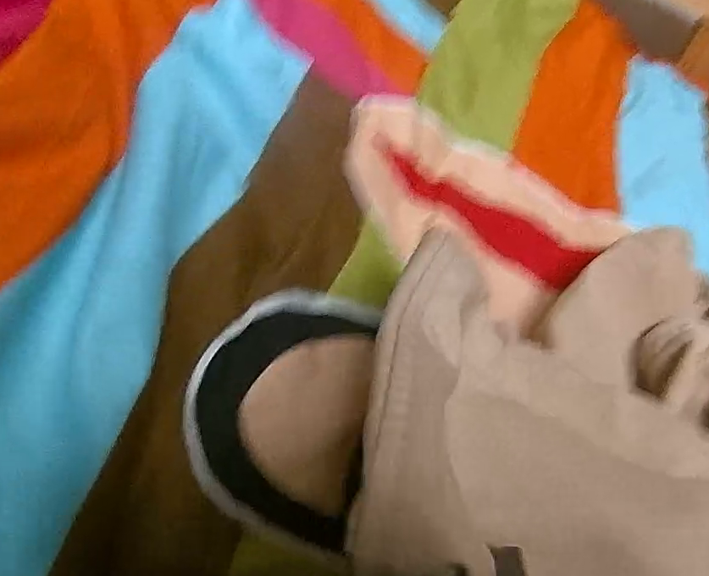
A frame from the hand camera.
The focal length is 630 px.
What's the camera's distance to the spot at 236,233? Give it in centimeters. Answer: about 23.1 centimeters
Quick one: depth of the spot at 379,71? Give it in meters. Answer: about 0.334 meters
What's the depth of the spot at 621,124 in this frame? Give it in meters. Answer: about 0.462 meters
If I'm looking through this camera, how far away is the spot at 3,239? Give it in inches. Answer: about 6.1 inches
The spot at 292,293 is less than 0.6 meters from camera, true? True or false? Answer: true
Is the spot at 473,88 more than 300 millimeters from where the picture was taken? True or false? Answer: true
